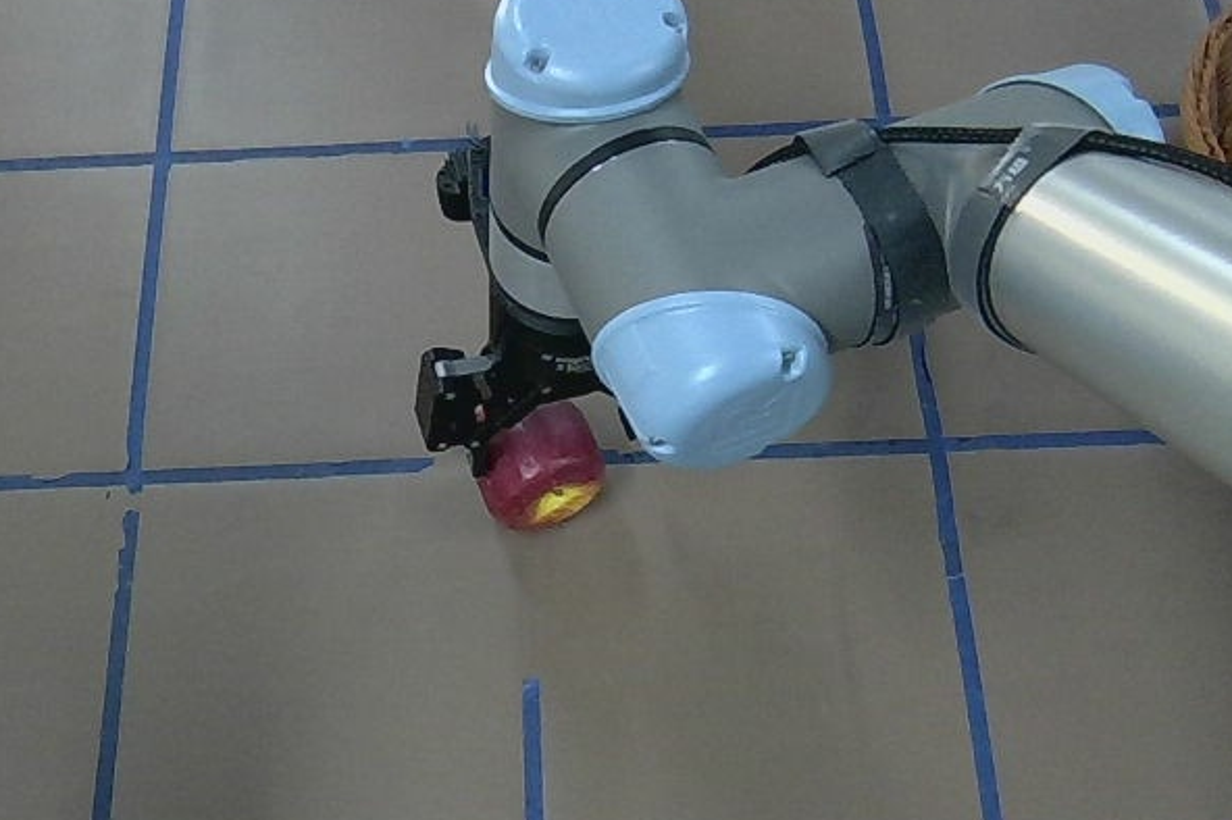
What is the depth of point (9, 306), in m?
0.951
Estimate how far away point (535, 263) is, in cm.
63.0
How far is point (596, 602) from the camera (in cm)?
84.2
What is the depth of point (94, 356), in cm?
93.6
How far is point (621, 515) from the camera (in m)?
0.867
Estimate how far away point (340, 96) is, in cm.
100.4
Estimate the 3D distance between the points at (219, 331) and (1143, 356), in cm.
63.1
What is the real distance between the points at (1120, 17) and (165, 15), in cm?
66.6
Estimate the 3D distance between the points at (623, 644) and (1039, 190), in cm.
41.1
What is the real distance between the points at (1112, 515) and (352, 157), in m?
0.534
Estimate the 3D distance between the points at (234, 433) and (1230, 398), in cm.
62.4
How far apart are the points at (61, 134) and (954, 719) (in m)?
0.696
